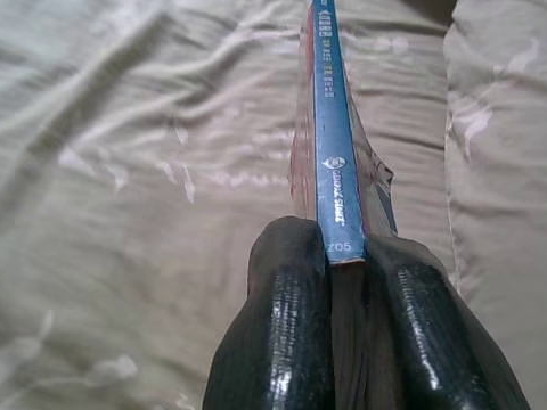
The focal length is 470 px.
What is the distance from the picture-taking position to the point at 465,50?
1.440 feet

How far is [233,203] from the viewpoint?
373 mm

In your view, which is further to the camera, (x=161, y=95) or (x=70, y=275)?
(x=161, y=95)

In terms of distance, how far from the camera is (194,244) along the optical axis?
34.2 centimetres

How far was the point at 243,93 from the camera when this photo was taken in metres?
0.468

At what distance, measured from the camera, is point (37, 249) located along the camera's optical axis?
330 mm

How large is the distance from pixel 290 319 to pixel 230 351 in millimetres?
11

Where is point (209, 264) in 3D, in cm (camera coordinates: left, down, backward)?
(4.5, 4.3, -33.1)

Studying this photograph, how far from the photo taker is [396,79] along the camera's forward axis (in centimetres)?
50.5

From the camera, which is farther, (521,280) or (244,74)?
(244,74)

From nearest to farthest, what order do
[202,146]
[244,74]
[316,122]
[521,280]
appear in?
[316,122] → [521,280] → [202,146] → [244,74]

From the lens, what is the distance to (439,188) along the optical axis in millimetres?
396

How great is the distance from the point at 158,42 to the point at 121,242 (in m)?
0.256

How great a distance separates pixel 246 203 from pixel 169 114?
5.02 inches

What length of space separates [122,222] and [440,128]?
1.021 ft

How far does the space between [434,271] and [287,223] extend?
0.124 feet

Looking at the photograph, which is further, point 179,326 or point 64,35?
point 64,35

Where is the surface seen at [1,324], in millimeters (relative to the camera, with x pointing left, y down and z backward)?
(168, 74, -295)

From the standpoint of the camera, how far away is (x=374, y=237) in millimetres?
95

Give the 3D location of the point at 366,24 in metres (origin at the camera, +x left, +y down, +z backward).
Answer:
(-0.116, -0.225, -0.567)

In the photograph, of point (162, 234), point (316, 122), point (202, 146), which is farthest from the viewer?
point (202, 146)

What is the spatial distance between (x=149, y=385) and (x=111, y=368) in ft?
0.086

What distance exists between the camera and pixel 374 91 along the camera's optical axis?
1.605ft
